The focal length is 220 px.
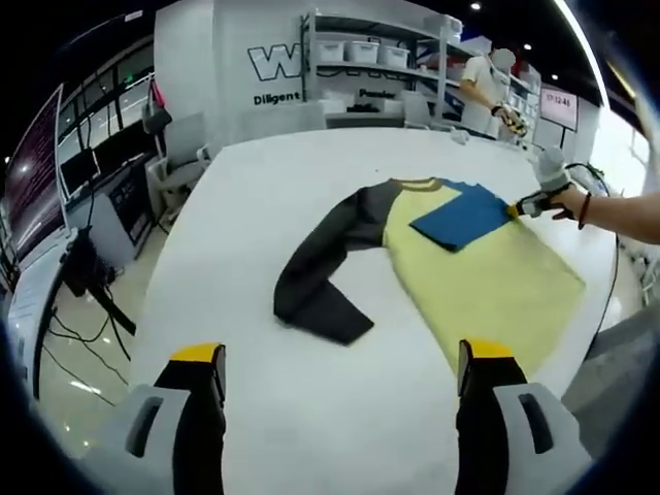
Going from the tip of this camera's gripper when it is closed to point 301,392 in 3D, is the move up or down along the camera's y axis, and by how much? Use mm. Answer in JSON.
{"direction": "down", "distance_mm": 78}

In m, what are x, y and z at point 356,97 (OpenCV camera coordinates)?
(0.269, -1.893, 2.287)

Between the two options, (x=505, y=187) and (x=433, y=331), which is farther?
(x=505, y=187)

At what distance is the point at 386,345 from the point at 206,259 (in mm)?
275

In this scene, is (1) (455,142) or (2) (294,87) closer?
(1) (455,142)

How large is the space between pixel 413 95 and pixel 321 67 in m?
1.019

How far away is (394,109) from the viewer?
1990 millimetres

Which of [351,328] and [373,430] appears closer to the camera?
[373,430]

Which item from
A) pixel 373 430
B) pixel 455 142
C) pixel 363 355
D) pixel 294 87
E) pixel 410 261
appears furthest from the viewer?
pixel 294 87

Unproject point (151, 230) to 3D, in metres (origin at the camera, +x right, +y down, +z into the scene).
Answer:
(-1.896, -0.175, 1.659)

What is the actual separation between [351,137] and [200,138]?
64.15 inches

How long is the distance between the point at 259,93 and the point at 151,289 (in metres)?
2.554

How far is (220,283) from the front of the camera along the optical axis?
258 mm

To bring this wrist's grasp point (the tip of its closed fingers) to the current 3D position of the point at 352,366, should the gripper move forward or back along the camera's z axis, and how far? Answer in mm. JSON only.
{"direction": "forward", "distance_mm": 56}

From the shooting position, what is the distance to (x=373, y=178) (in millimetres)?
481

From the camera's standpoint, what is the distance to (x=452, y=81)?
180.0 centimetres

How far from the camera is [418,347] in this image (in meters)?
0.191

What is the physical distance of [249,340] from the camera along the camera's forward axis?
0.200 meters

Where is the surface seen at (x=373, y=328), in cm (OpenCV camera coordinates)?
(4.0, 8.3, 21.1)

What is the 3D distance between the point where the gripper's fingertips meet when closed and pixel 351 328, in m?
0.093

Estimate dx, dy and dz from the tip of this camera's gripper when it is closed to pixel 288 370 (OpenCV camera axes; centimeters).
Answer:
(-4.1, 6.5, 5.4)

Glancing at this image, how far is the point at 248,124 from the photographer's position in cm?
90.9

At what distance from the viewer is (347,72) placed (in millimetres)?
2048

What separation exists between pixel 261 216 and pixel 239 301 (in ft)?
0.603

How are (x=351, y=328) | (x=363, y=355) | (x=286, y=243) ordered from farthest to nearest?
(x=286, y=243), (x=351, y=328), (x=363, y=355)

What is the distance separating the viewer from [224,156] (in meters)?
0.721

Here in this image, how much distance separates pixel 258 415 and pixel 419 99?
264.4cm
